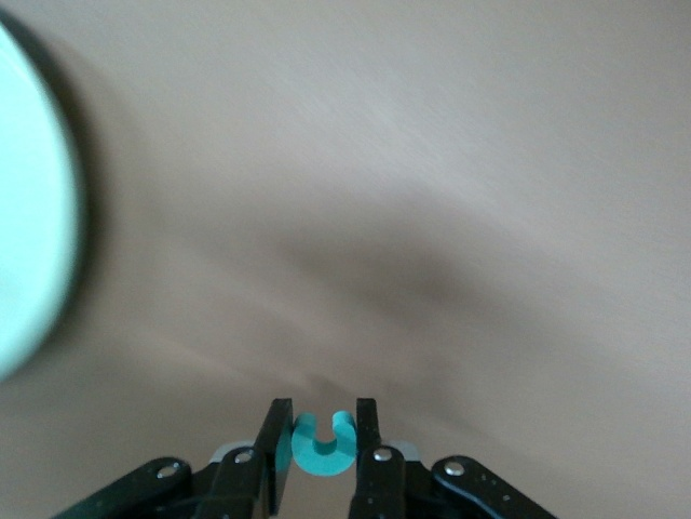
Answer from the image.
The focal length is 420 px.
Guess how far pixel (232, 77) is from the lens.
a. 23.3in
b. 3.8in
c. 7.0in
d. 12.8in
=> c
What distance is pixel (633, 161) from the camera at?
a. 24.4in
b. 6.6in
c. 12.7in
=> b
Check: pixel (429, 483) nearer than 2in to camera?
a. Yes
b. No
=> b
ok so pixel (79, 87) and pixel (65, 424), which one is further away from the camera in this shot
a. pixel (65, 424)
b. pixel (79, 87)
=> a
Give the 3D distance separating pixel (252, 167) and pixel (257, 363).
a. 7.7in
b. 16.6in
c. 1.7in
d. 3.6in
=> d
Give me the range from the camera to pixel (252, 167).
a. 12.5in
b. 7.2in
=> b
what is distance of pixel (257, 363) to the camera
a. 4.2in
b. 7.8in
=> b
